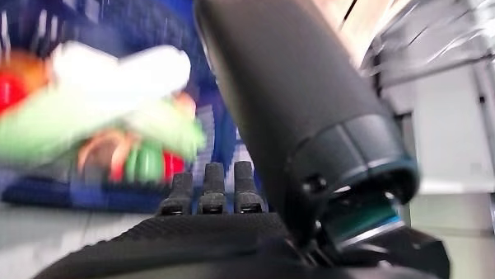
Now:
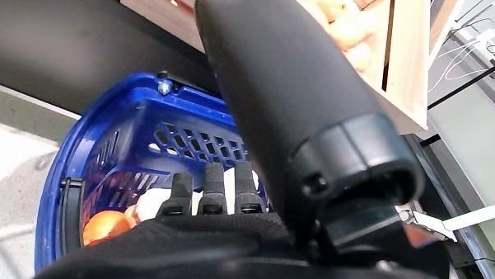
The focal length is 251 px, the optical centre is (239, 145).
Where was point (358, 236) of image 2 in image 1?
on the gripper
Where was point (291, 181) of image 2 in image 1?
on the gripper
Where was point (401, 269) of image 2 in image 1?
on the gripper
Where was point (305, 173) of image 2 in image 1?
on the gripper
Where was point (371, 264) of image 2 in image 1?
on the gripper
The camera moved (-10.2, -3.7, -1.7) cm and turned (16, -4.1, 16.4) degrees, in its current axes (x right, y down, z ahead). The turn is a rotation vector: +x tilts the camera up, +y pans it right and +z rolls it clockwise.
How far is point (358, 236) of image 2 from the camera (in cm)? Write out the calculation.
Match in image 1: it moves with the camera, so can't triangulate
Depth ≈ 5.1 cm
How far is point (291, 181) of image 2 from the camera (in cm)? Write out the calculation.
Match in image 1: it moves with the camera, so can't triangulate
Depth ≈ 5.2 cm
